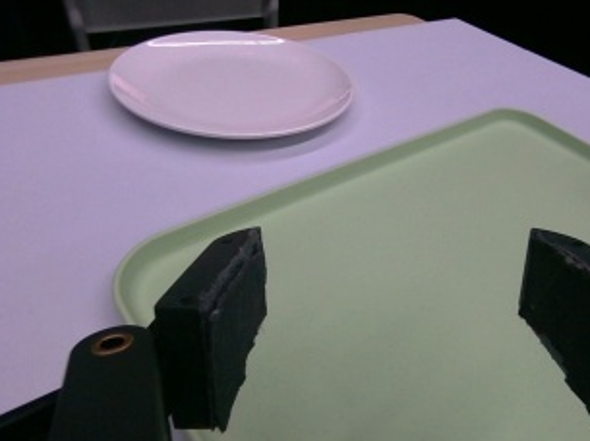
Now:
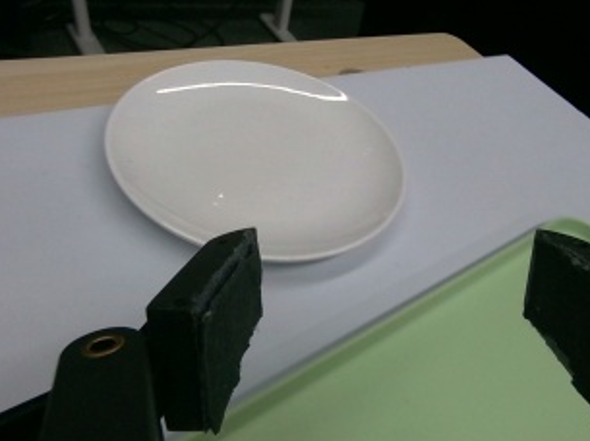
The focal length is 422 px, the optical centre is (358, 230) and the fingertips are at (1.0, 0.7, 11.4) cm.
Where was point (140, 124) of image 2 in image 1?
[136, 71]
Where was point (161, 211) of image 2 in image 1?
[157, 116]
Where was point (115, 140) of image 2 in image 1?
[117, 82]
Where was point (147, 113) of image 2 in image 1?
[141, 64]
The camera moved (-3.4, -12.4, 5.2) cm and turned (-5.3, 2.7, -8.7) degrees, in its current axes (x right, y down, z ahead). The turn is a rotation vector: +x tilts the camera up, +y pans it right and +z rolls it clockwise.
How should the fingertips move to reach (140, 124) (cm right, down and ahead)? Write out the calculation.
Same point in image 1: (136, 71)
Lens distortion: small
Corrected for the turn = (136, 71) rotated by (5.3, -2.7, 8.7) degrees = (131, -16)
Shift in y = -16 − 124 = -140 px
Pixels from centre = -16 − 230 = -246 px
Depth = (focal length × move down − pixels from centre × move ahead) ÷ shift = (422 × (-12.4) − (-246) × 5.2) ÷ (-140) = (-5232.8 − (-1279.2)) ÷ (-140) = -3953.6 ÷ (-140) = 28.2 cm
Right of the camera = (x − centre x) × depth ÷ focal length = (140 − 358) × 28.2 ÷ 422 = -14.6 cm
Down from the camera = (y − centre y) × depth ÷ focal length = (124 − 230) × 28.2 ÷ 422 = -7.1 cm
From the fingertips = (right, down, depth) − fingertips = (-14.6, -7.1, 28.2) − (1.0, 0.7, 11.4) = (-15.6, -7.8, 16.8) cm
Between the fingers? no
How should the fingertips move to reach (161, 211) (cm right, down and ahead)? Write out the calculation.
Same point in image 1: (157, 116)
Lens distortion: small
Corrected for the turn = (157, 116) rotated by (5.3, -2.7, 8.7) degrees = (149, 37)
Shift in y = 37 − 211 = -174 px
Pixels from centre = 37 − 230 = -193 px
Depth = (focal length × move down − pixels from centre × move ahead) ÷ shift = (422 × (-12.4) − (-193) × 5.2) ÷ (-174) = (-5232.8 − (-1003.6)) ÷ (-174) = -4229.2 ÷ (-174) = 24.3 cm
Right of the camera = (x − centre x) × depth ÷ focal length = (161 − 358) × 24.3 ÷ 422 = -11.3 cm
Down from the camera = (y − centre y) × depth ÷ focal length = (211 − 230) × 24.3 ÷ 422 = -1.1 cm
From the fingertips = (right, down, depth) − fingertips = (-11.3, -1.1, 24.3) − (1.0, 0.7, 11.4) = (-12.3, -1.8, 12.9) cm
Between the fingers? no
